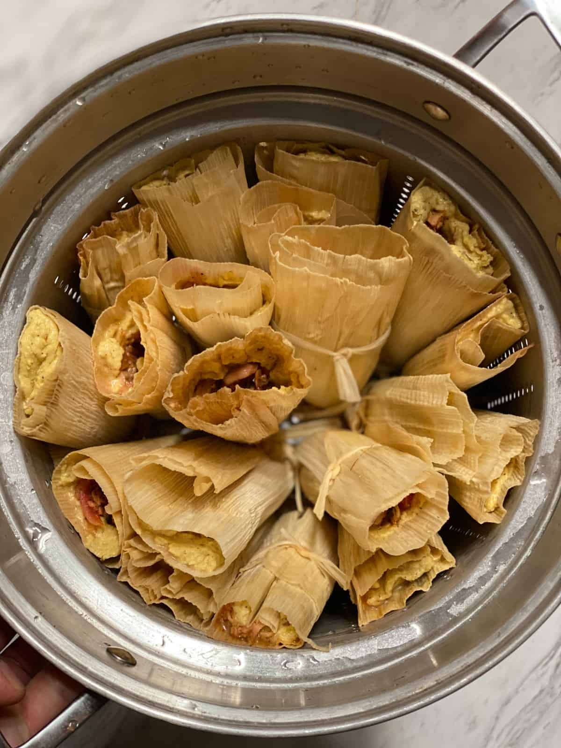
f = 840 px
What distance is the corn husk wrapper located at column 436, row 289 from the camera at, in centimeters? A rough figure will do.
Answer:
43 cm
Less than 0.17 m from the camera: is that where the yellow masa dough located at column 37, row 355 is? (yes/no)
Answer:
no
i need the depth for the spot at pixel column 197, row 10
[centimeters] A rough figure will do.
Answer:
55 cm
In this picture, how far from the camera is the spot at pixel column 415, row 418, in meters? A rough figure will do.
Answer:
0.43 m
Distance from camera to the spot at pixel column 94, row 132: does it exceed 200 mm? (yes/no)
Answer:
yes
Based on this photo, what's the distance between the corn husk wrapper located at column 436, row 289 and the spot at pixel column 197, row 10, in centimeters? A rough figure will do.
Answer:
26 cm
